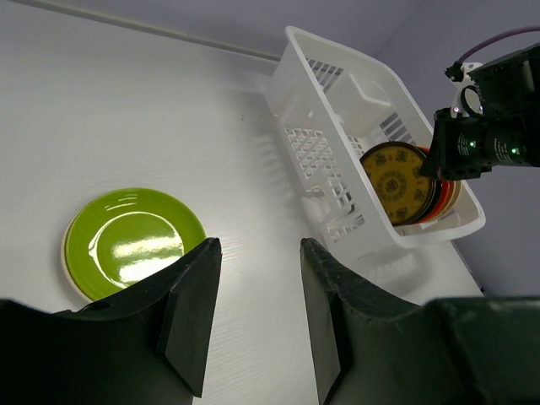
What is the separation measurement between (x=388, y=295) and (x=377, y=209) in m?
0.364

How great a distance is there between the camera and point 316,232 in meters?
0.553

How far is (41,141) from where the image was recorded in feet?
1.286

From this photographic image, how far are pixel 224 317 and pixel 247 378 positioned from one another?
7.3 cm

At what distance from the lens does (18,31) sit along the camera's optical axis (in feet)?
1.487

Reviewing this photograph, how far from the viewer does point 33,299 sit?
0.311 m

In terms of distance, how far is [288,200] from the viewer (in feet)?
1.829

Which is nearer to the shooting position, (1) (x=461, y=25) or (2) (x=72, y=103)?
(2) (x=72, y=103)

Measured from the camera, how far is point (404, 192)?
56.7cm

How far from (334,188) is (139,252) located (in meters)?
0.311

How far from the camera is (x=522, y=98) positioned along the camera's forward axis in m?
0.330

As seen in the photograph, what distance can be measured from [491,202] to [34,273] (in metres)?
0.860

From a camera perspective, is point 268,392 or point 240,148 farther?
point 240,148

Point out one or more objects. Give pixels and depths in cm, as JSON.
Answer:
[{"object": "lime plate", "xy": [136, 240], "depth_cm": 38.5}, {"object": "rack", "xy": [337, 94], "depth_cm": 71.0}]

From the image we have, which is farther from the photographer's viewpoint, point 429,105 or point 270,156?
point 429,105

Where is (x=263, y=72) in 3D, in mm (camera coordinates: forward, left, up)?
(719, 19, 294)

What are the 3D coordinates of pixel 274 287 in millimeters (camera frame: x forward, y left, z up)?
(456, -3, -110)

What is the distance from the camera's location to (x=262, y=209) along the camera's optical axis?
0.518 m
